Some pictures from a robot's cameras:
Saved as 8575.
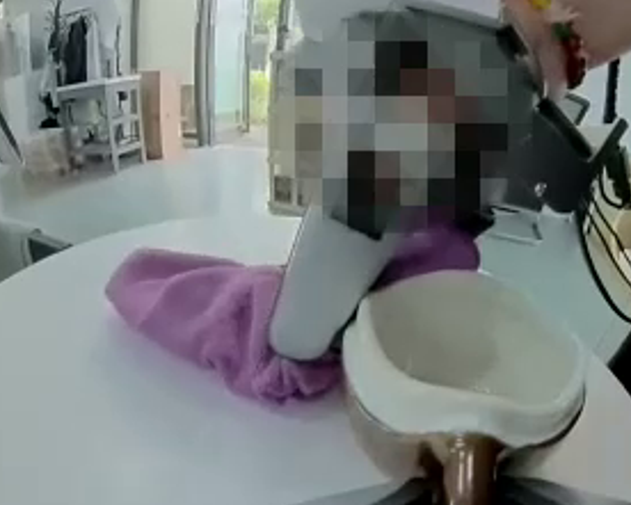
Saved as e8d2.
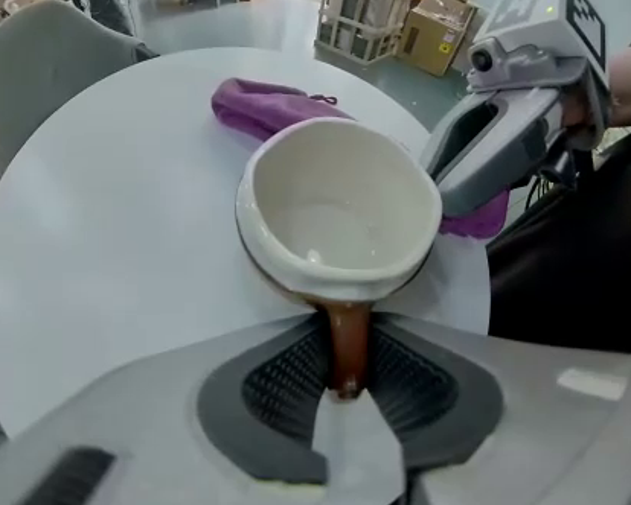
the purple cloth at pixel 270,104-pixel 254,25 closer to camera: The purple cloth at pixel 270,104.
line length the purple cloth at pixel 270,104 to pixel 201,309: 15.6 centimeters.
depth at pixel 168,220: 15.2 centimeters.
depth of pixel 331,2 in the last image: 113.1 centimeters.
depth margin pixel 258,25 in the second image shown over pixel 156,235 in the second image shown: 143.5 centimeters.
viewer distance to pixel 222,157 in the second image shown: 17.5 centimeters.
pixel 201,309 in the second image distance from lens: 14.1 centimeters.
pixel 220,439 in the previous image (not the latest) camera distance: 15.9 centimeters.
